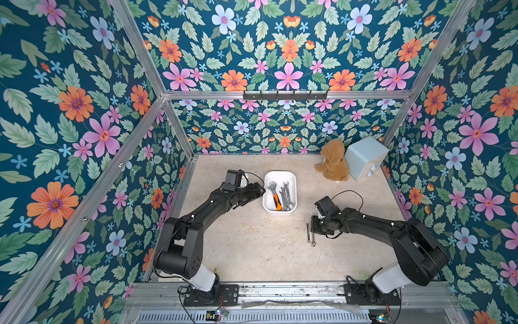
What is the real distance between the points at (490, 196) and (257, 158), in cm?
100.0
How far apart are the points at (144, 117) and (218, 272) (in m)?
0.72
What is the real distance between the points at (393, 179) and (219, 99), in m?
1.05
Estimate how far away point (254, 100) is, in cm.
100.0
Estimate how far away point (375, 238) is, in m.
0.56
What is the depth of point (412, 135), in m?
0.98
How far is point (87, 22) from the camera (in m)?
0.60
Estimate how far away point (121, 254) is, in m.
0.73
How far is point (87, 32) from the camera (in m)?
0.60
